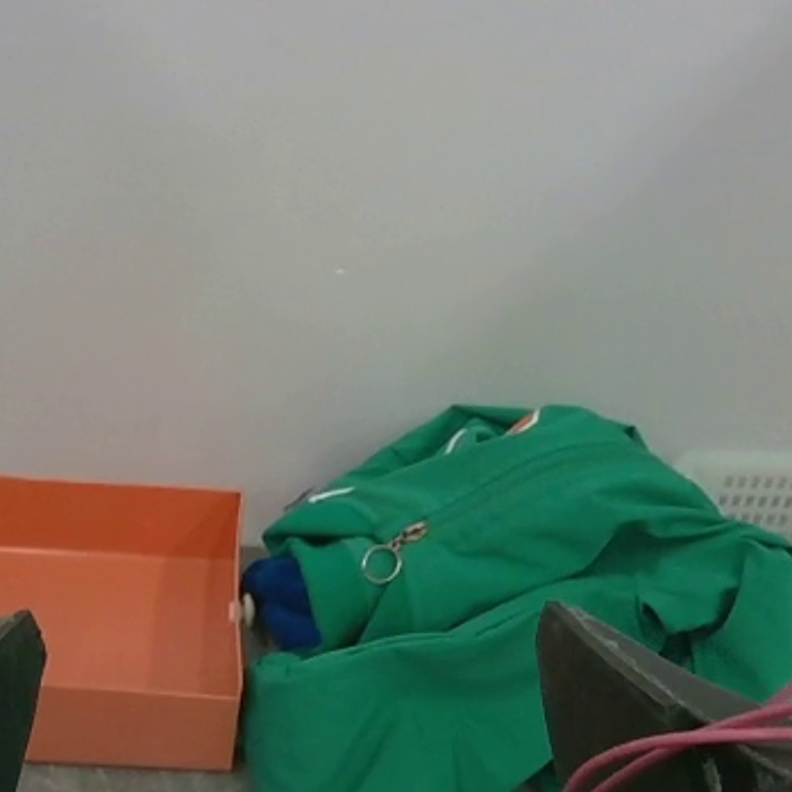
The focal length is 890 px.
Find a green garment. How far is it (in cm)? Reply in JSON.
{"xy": [493, 611], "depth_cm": 44.1}
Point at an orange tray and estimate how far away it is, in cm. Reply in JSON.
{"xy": [69, 611], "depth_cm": 55.4}
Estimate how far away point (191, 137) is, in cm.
51.0
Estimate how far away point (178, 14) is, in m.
0.47
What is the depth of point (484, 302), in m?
0.57
